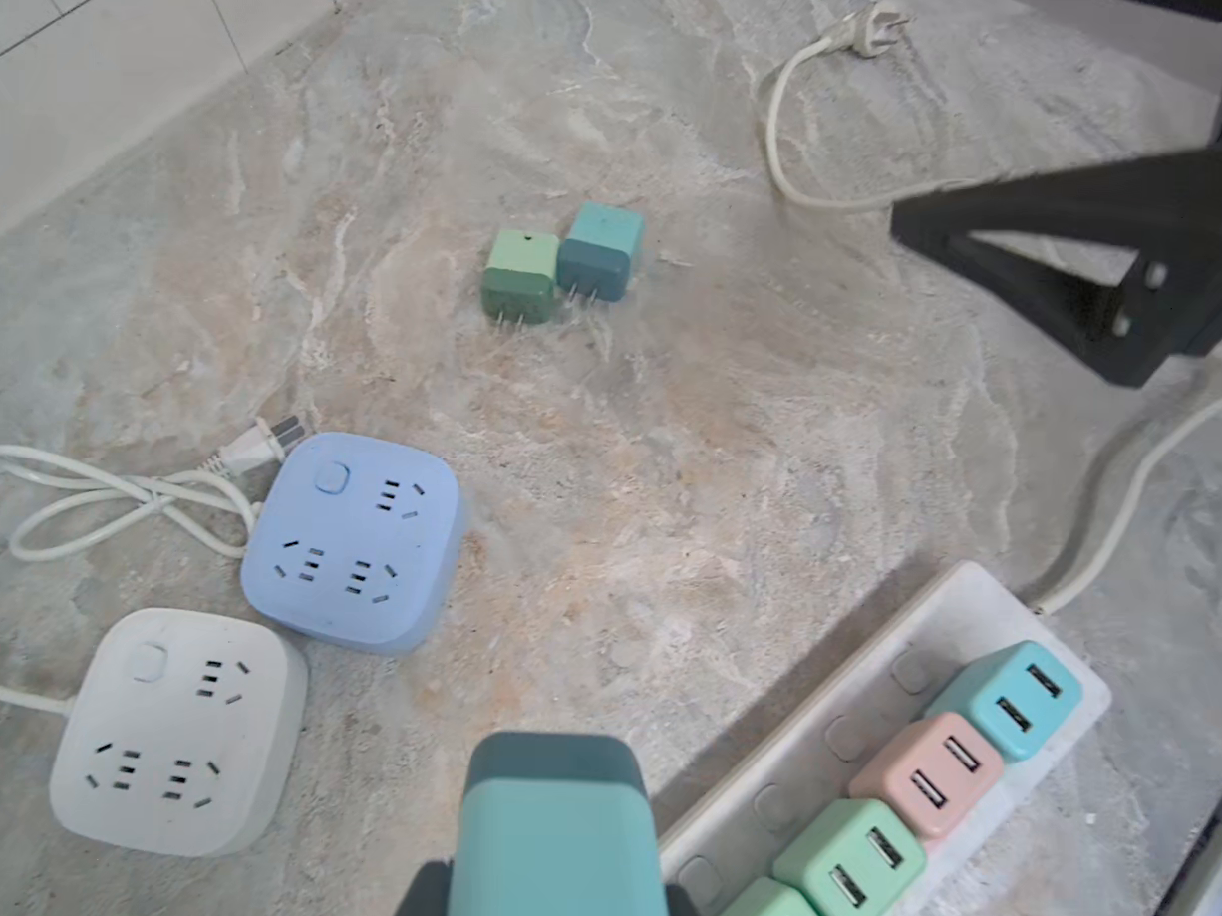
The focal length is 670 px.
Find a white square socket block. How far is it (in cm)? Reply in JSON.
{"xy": [179, 734], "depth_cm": 30.3}
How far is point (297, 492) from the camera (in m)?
0.34
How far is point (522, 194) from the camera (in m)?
0.45
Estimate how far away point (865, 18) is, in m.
0.46
